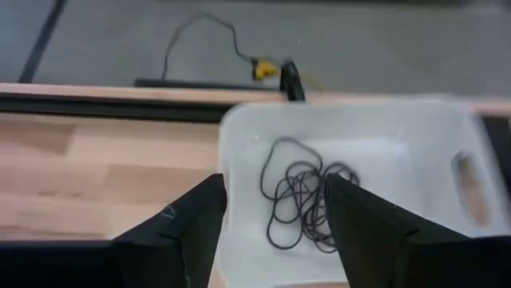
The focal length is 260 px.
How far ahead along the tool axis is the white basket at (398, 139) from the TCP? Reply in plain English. 6.2 in along the approach axis.
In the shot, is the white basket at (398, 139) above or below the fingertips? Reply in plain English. In the shot, the white basket at (398, 139) is above the fingertips.
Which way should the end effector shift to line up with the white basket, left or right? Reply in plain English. The answer is right.
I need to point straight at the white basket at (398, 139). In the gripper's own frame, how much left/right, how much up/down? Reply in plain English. It's 5.4 in right and 1.4 in down.
